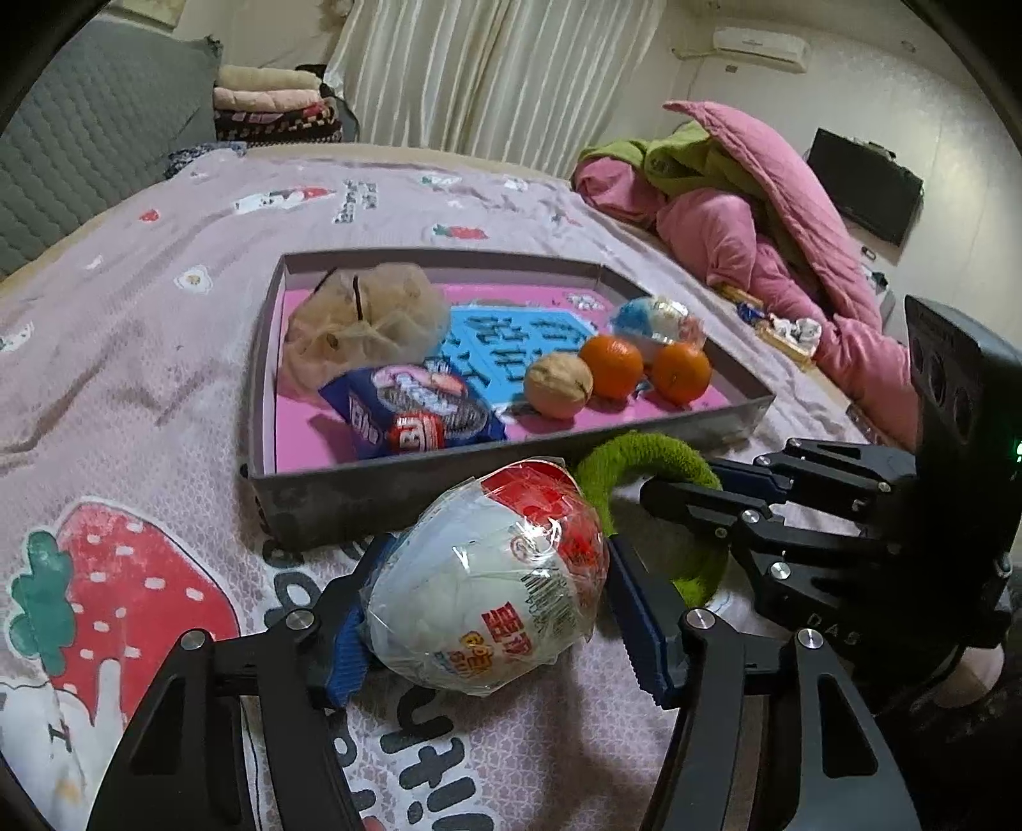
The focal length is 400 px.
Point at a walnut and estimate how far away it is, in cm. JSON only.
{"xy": [557, 385], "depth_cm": 18.0}
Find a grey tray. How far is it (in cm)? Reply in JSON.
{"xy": [358, 493], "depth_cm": 11.8}
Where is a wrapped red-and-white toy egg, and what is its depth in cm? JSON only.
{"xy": [492, 576], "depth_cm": 7.8}
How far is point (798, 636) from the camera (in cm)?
6.1
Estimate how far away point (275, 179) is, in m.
0.48
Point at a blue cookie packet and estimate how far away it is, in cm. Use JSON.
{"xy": [415, 416], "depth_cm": 13.1}
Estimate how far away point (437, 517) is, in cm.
8.9
